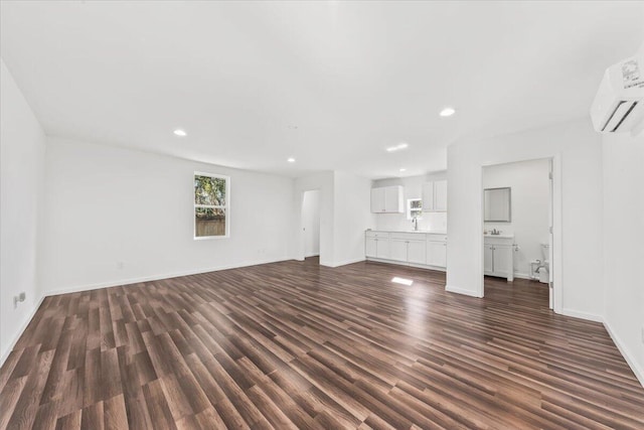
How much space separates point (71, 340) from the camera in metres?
2.40

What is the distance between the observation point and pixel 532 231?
4973mm

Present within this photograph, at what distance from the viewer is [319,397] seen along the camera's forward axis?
1.63 metres

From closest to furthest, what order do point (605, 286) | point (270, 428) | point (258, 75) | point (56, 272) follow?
point (270, 428) < point (258, 75) < point (605, 286) < point (56, 272)

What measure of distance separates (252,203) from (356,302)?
4082 mm

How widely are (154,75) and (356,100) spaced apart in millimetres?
1924

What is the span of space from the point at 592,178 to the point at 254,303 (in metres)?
4.66

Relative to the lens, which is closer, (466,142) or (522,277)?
(466,142)

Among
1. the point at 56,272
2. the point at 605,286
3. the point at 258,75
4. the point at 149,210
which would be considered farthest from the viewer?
the point at 149,210

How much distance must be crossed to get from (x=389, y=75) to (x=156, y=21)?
1766 millimetres

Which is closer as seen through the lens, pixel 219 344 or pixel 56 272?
pixel 219 344

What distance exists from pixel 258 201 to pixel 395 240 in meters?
3.90

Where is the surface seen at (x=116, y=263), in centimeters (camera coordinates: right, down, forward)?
(-373, 88, 432)

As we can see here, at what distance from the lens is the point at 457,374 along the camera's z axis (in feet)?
6.14

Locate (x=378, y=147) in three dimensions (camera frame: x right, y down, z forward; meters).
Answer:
(1.02, -1.21, 4.27)

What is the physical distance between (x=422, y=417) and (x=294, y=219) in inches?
244

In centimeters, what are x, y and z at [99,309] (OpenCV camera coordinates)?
(-299, 127, 320)

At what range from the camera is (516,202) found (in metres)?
5.16

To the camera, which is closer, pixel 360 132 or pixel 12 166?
pixel 12 166

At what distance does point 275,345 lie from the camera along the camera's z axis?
230cm

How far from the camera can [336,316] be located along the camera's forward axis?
2.99 metres

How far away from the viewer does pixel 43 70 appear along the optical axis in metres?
2.10

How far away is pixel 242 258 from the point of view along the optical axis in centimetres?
619
